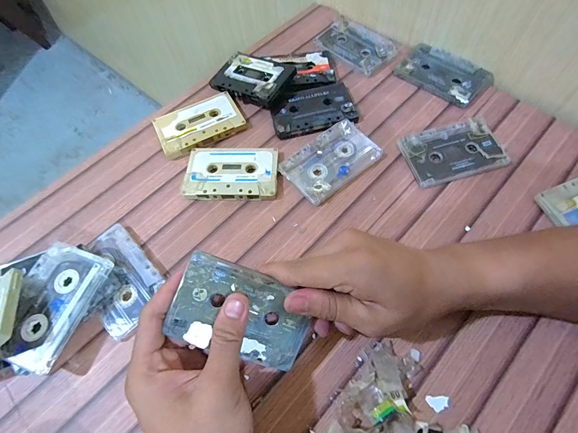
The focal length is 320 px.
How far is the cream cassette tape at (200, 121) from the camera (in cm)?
38.9
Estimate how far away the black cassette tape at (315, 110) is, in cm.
38.9
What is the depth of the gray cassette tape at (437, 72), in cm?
40.1
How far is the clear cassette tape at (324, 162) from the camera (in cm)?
35.6
